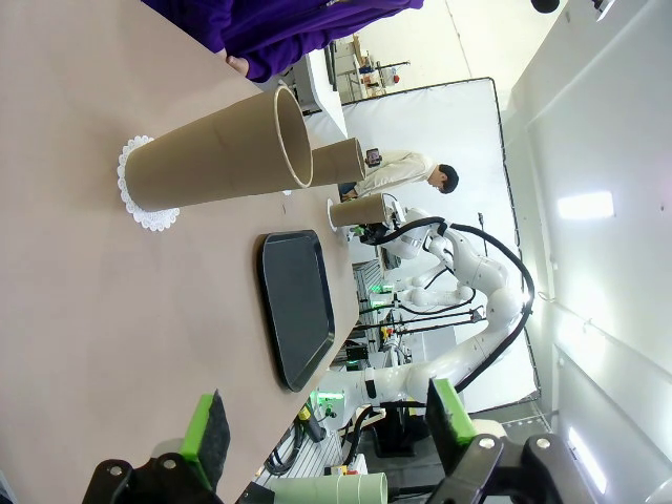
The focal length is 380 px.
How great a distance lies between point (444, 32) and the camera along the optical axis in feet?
14.852

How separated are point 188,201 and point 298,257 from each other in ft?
1.426

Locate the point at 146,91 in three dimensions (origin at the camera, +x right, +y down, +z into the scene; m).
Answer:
(-0.192, -0.176, 0.340)

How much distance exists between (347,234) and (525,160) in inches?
136.46

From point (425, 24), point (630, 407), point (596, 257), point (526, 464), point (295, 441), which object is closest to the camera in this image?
point (526, 464)

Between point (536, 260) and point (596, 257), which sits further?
point (536, 260)

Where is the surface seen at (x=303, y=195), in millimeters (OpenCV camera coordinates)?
(-58, -146, 857)

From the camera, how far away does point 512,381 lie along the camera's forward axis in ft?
11.627

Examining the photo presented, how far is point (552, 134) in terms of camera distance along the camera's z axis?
3.035 m

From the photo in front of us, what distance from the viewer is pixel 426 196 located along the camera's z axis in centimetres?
353.5

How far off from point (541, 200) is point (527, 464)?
423.5cm

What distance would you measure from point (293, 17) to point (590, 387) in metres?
3.591

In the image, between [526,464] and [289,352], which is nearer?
[526,464]

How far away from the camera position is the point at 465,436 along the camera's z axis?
93mm

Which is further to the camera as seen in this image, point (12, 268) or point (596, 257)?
point (596, 257)

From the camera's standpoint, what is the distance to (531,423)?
3673 mm

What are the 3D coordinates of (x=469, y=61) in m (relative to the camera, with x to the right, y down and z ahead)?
(1.909, -2.704, 4.467)

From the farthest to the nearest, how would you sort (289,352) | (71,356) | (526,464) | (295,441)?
(295,441)
(289,352)
(71,356)
(526,464)

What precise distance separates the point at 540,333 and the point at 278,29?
4432 mm

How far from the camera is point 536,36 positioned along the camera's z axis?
4162 mm

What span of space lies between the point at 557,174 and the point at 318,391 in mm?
3212

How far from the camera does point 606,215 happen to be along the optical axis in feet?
7.527

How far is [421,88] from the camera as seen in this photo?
3.421 m
